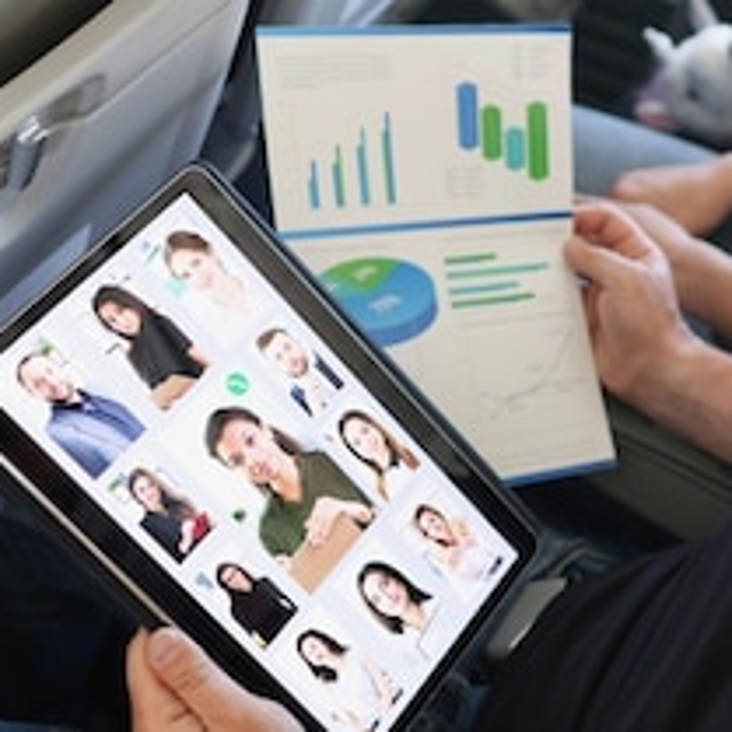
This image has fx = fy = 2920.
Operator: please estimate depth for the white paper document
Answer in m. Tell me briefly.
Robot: About 1.69 meters.
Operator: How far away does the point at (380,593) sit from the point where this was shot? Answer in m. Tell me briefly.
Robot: The depth is 1.51 meters.
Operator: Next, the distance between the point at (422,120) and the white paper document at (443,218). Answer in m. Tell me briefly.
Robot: They're about 0.06 meters apart.
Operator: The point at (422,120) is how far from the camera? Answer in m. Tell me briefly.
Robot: 1.68 meters from the camera.
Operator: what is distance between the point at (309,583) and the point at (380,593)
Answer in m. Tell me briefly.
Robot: Around 0.05 meters, point to point.
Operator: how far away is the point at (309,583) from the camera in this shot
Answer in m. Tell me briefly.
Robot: Estimated at 1.48 meters.
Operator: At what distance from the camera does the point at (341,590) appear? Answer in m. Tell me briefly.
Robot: Somewhere near 1.50 meters.
